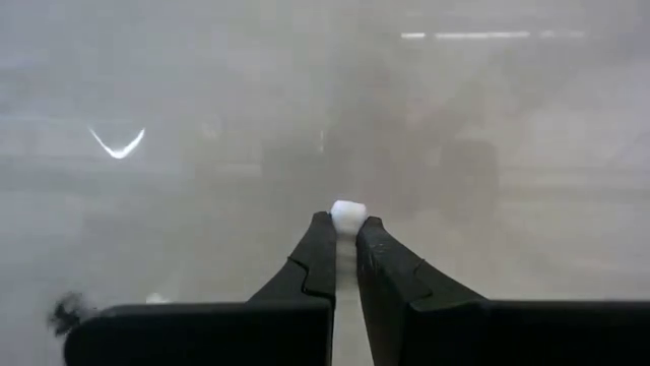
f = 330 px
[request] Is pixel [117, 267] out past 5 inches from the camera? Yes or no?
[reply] Yes.
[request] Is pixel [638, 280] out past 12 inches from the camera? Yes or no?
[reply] No.
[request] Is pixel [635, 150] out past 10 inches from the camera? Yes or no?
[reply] No.
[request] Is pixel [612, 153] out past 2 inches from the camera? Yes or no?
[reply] Yes.
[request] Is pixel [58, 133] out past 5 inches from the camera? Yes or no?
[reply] Yes.
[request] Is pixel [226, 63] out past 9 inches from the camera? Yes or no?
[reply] No.
